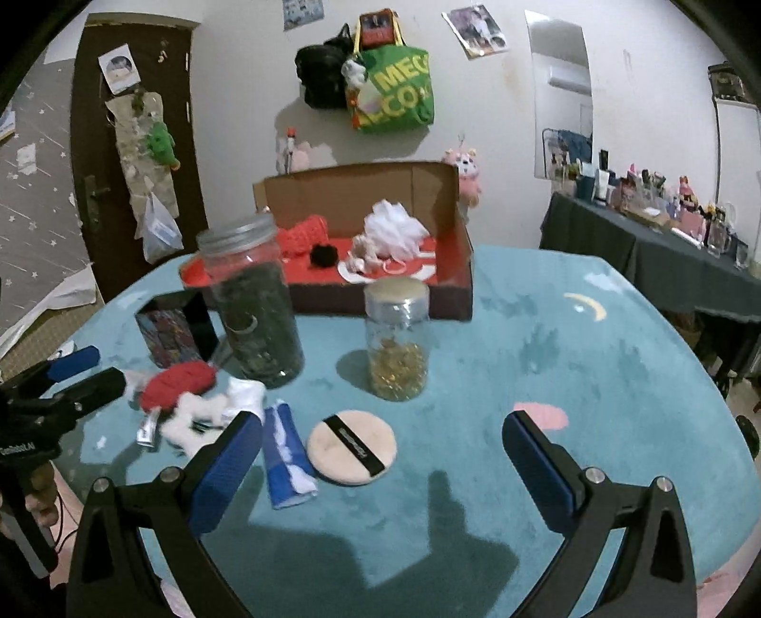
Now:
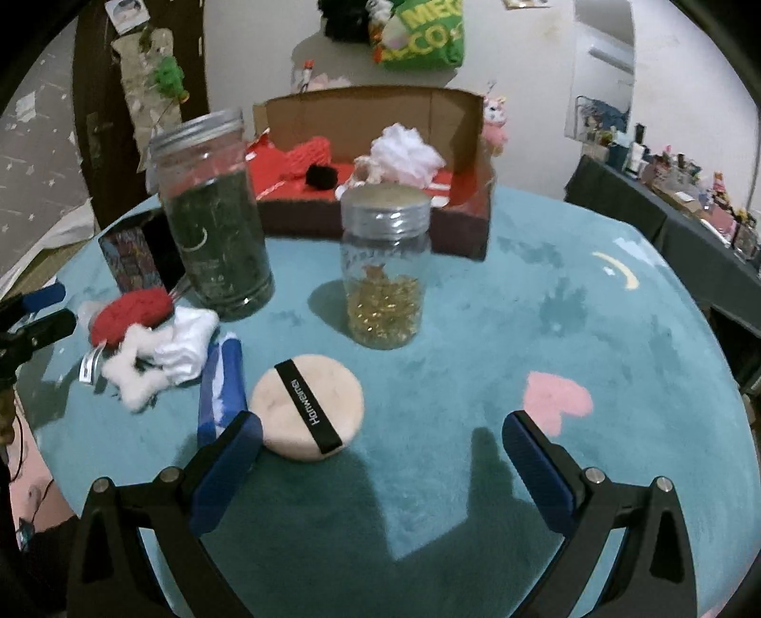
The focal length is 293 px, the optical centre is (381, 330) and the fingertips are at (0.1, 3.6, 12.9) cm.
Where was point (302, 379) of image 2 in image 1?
[347, 427]
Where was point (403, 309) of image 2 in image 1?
[414, 369]
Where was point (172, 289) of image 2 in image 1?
[209, 362]
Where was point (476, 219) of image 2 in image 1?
[462, 290]
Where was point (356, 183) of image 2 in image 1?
[355, 261]
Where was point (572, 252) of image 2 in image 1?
[545, 299]
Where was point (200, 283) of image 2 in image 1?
[247, 358]
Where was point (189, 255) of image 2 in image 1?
[238, 337]
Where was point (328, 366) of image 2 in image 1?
[366, 417]
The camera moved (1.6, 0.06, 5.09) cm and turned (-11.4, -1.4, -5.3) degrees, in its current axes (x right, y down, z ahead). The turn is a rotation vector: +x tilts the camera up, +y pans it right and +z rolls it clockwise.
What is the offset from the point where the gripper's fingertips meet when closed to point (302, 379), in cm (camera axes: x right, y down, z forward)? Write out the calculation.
Same point in image 1: (347, 427)
Lens distortion: small
Corrected for the turn = (347, 427) rotated by (11.4, 1.4, 5.3) degrees = (350, 362)
Parallax in x = 350 - 302 = 48 px
Pixels from centre = 350 - 381 = -31 px
Depth = (focal length * move right - pixels from centre * move ahead) / parallax = (293 * 1.6 - (-31) * 5.09) / 48 = (468.8 - (-157.79)) / 48 = 626.59 / 48 = 13.1 cm
Right of the camera = (x - centre x) * depth / focal length = (302 - 381) * 13.1 / 293 = -3.5 cm
Down from the camera = (y - centre y) * depth / focal length = (379 - 330) * 13.1 / 293 = 2.2 cm
Offset = (right, down, depth) - fingertips = (-3.5, 2.2, 13.1) - (0.1, 3.6, 12.9) = (-3.6, -1.4, 0.2) cm
Between the fingers? maybe
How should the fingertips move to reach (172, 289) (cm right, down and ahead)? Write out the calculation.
Same point in image 1: (209, 362)
Lens distortion: too large to triangulate
Depth ≈ 20.1 cm
Right of the camera ≈ -17.8 cm
Down from the camera ≈ -3.5 cm
Offset = (right, down, depth) - fingertips = (-17.8, -3.5, 20.1) - (0.1, 3.6, 12.9) = (-17.9, -7.1, 7.2) cm
Between the fingers? no
